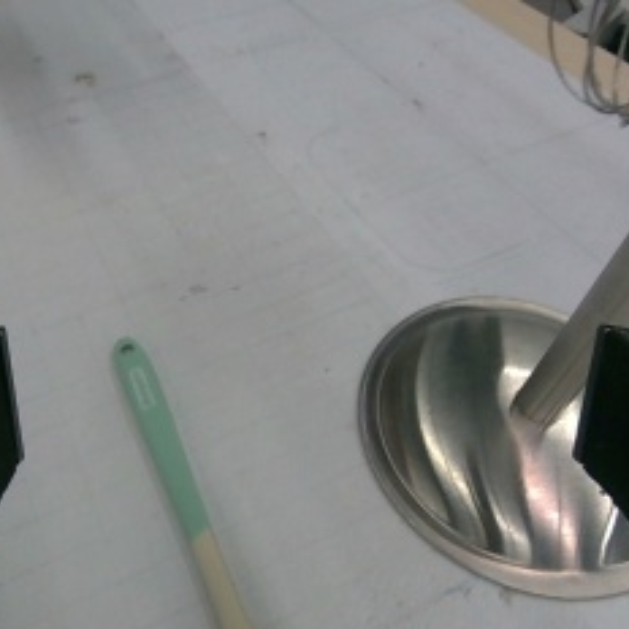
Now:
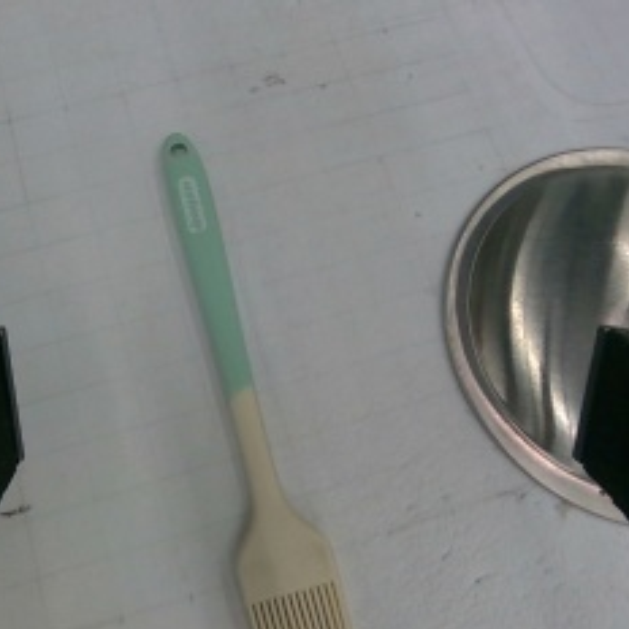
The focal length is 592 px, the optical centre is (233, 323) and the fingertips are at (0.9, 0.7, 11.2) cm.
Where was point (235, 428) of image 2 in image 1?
[200, 569]
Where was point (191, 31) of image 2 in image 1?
[129, 264]
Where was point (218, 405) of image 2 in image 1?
[182, 551]
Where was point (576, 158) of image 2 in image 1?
[441, 308]
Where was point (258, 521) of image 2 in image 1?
out of view
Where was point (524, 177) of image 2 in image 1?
[403, 327]
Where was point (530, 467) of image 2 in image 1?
[469, 563]
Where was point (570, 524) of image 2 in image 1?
[517, 609]
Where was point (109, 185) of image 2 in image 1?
[72, 384]
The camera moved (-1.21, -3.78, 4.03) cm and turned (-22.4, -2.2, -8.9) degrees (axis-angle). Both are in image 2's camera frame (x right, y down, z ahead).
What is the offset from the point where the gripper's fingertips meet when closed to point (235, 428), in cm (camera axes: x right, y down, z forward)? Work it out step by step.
In image 1: (200, 569)
Lens distortion: small
Without the rotation = (200, 569) rotated by (22.4, 2.2, 8.9) degrees = (207, 320)
Disparity in y = 320 - 428 = -108 px
Pixels from centre = 320 - 323 = -3 px
Depth = (focal length * move down - pixels from centre * move ahead) / disparity = (592 * (-3.78) - (-3) * 4.03) / (-108) = (-2237.76 - (-12.09)) / (-108) = -2225.67 / (-108) = 20.6 cm
Right of the camera = (x - centre x) * depth / focal length = (235 - 233) * 20.6 / 592 = 0.1 cm
Down from the camera = (y - centre y) * depth / focal length = (428 - 323) * 20.6 / 592 = 3.7 cm
From the fingertips = (right, down, depth) - fingertips = (0.1, 3.7, 20.6) - (0.9, 0.7, 11.2) = (-0.8, 3.0, 9.4) cm
Would closing now pinch that exact spot? no
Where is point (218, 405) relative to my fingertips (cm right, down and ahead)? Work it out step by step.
In image 1: (182, 551)
Lens distortion: small
Without the rotation = (182, 551) rotated by (22.4, 2.2, 8.9) degrees = (193, 302)
Disparity in y = 302 - 405 = -103 px
Pixels from centre = 302 - 323 = -21 px
Depth = (focal length * move down - pixels from centre * move ahead) / disparity = (592 * (-3.78) - (-21) * 4.03) / (-103) = (-2237.76 - (-84.63)) / (-103) = -2153.13 / (-103) = 20.9 cm
Right of the camera = (x - centre x) * depth / focal length = (218 - 233) * 20.9 / 592 = -0.5 cm
Down from the camera = (y - centre y) * depth / focal length = (405 - 323) * 20.9 / 592 = 2.9 cm
From the fingertips = (right, down, depth) - fingertips = (-0.5, 2.9, 20.9) - (0.9, 0.7, 11.2) = (-1.4, 2.2, 9.7) cm
Would closing now pinch that exact spot? no
